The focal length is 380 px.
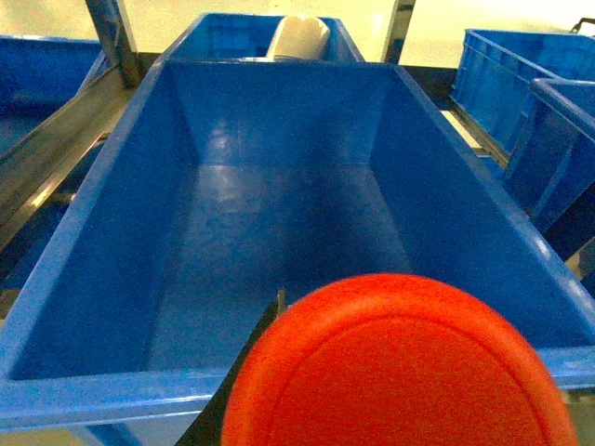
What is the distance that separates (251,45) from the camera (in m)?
0.930

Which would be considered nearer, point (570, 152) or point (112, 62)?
point (570, 152)

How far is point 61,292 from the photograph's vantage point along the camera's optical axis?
231mm

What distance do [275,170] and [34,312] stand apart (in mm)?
459

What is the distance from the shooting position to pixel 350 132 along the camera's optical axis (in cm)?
61.6

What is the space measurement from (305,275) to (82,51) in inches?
37.35

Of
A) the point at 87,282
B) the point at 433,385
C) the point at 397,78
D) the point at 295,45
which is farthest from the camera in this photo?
the point at 295,45

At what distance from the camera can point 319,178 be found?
61.7cm

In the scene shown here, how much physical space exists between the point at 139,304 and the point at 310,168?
14.37 inches

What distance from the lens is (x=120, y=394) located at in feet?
0.581

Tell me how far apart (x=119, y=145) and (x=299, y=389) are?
1.148 feet

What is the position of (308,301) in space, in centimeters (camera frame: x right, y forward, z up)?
(0.1, 6.9, -1.3)

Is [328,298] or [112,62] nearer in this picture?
[328,298]

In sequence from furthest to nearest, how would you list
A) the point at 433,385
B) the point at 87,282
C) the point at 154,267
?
the point at 154,267 → the point at 87,282 → the point at 433,385

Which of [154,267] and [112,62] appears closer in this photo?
[154,267]

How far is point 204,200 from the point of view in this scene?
56.4 cm

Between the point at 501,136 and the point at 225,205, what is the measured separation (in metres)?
0.595

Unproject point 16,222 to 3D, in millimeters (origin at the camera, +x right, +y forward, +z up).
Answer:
(-417, 540, 14)

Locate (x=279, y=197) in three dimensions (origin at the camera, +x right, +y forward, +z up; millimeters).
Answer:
(-40, 580, 53)

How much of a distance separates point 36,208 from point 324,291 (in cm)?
65.4

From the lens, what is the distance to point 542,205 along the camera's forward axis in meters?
0.548

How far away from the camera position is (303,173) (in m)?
0.627

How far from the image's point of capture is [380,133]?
599 mm
